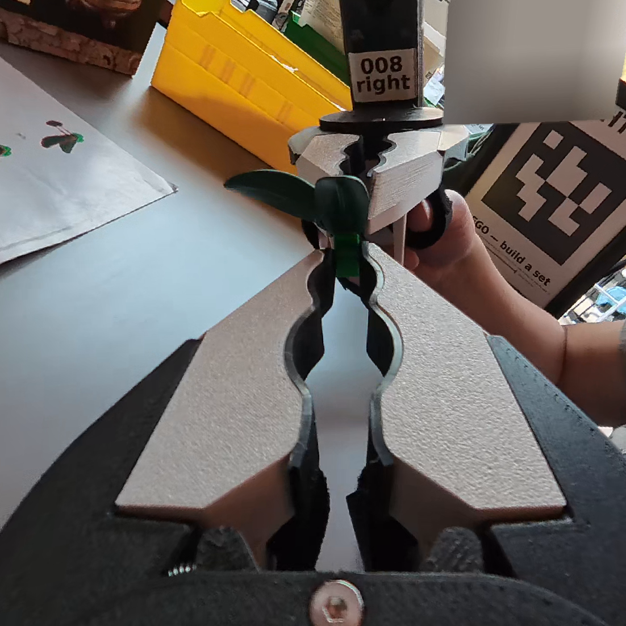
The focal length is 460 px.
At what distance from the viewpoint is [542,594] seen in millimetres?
51

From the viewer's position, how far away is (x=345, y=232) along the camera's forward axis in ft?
0.433

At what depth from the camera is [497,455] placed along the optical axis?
2.75 inches

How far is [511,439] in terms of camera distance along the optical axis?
7.2cm

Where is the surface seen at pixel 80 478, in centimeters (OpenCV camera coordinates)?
(-3.4, 2.4, 7.3)

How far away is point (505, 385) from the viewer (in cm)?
8.1

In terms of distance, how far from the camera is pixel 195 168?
425mm

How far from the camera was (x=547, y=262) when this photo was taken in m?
0.620

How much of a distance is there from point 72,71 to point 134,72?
0.262ft

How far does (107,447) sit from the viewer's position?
0.077 metres

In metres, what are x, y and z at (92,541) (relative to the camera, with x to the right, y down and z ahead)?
(-0.029, 0.030, 0.065)

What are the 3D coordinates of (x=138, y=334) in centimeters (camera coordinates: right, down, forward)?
(-9.1, 1.0, 25.3)

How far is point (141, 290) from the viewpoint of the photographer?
10.89 inches
